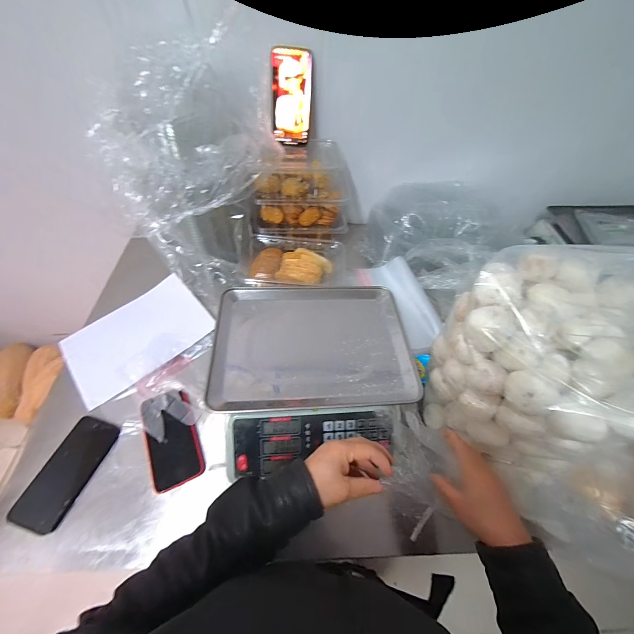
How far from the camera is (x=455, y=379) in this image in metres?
0.400

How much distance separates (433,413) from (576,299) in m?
0.259

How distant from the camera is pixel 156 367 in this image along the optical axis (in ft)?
1.837

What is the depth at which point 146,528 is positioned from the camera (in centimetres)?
43.4

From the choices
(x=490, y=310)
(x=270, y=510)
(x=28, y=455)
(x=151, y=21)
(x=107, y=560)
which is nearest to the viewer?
(x=270, y=510)

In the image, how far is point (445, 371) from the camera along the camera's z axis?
42.5 cm

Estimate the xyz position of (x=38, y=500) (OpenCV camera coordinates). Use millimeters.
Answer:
(-419, 275, 432)

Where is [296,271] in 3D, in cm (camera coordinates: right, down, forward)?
(-4.7, -10.6, 67.0)

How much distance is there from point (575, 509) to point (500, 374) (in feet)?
0.943

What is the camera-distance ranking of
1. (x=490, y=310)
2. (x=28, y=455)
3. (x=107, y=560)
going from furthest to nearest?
(x=28, y=455), (x=107, y=560), (x=490, y=310)

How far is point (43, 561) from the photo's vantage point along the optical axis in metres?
0.396

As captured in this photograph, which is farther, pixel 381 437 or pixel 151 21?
pixel 151 21

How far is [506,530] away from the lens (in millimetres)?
305

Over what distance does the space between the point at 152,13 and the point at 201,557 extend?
874 mm

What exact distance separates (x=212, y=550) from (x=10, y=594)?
1250 millimetres

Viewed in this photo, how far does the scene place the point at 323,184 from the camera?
2.142 feet

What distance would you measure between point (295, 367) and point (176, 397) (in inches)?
9.22

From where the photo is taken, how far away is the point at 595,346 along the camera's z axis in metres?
0.377

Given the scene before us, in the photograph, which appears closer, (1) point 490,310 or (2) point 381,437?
(1) point 490,310

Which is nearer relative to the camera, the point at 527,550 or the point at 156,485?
the point at 527,550

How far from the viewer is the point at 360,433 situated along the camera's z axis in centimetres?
46.0

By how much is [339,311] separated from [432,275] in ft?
1.030

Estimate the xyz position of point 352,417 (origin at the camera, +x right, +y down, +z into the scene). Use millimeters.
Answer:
(55, 158, 450)
